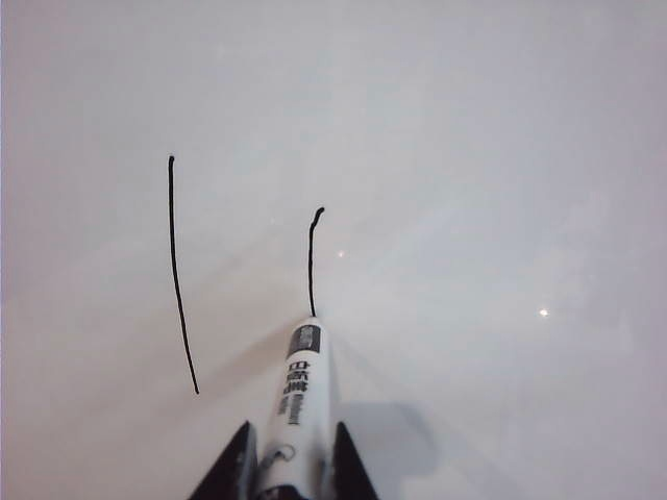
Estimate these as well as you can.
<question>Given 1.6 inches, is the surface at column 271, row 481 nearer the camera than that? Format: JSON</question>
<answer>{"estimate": false}</answer>
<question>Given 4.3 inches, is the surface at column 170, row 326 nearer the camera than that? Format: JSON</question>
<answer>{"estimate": false}</answer>
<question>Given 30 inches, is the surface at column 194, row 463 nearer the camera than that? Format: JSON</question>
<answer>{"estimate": true}</answer>
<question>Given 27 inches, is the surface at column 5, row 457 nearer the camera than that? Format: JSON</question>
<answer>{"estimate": true}</answer>
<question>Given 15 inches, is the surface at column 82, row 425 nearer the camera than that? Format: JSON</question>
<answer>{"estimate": true}</answer>
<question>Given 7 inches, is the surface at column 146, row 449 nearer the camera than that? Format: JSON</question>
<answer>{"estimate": false}</answer>
